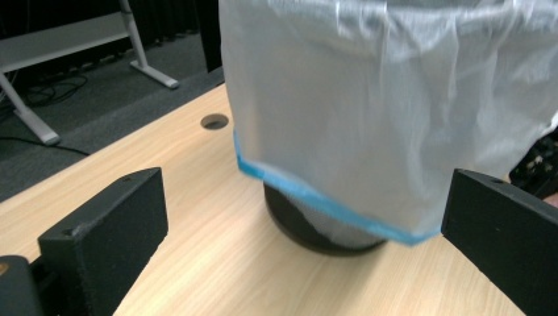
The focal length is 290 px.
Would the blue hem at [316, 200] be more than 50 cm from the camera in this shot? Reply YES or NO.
NO
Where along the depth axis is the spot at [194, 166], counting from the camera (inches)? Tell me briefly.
The camera sees the spot at [194, 166] at a depth of 16.8 in.
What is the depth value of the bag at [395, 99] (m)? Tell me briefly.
Looking through the camera, the bag at [395, 99] is about 0.154 m away.
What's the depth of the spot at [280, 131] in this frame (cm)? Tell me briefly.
From where the picture was taken, the spot at [280, 131] is about 21.0 cm away.
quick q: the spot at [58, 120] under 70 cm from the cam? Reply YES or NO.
NO
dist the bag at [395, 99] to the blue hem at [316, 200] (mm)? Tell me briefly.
The Euclidean distance from the bag at [395, 99] to the blue hem at [316, 200] measures 102 mm.
